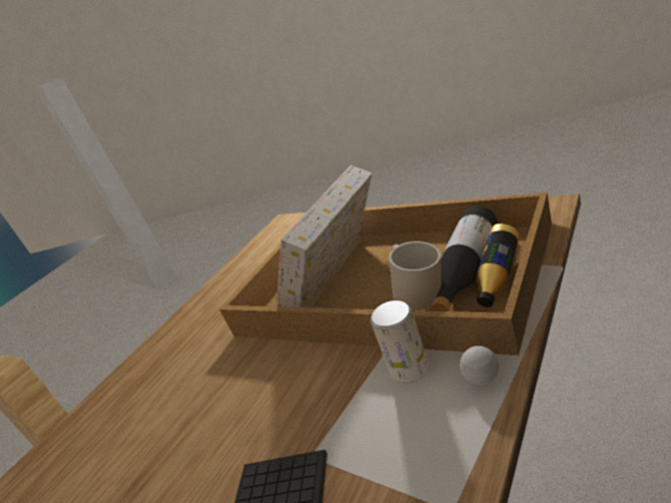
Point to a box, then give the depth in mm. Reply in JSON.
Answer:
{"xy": [322, 240], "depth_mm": 1004}

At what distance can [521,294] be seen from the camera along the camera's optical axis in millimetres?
831

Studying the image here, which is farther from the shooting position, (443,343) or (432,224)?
(432,224)

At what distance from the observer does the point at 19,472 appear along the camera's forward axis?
0.978 meters

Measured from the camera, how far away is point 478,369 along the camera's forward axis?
746mm

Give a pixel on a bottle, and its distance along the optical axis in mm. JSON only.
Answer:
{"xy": [463, 254], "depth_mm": 960}

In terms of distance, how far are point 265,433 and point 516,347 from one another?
1.392ft

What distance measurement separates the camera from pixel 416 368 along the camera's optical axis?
0.817 metres

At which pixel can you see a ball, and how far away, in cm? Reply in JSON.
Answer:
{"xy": [479, 365], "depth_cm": 74.6}

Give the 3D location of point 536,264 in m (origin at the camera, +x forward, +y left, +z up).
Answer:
(0.938, -0.369, -0.025)

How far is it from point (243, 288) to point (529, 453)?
116.2 cm

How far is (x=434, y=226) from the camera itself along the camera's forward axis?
1.206 m

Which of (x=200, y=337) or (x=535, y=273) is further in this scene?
(x=200, y=337)

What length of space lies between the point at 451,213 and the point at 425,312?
1.266 ft

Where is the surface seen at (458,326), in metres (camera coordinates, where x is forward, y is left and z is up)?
(0.824, -0.197, -0.121)

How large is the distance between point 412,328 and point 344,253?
44.4 centimetres

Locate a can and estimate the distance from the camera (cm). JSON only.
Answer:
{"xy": [399, 341], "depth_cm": 78.7}

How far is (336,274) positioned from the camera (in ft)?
3.924

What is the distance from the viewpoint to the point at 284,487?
0.722 meters

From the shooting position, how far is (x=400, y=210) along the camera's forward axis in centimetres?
122.4

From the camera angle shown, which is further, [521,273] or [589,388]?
[589,388]
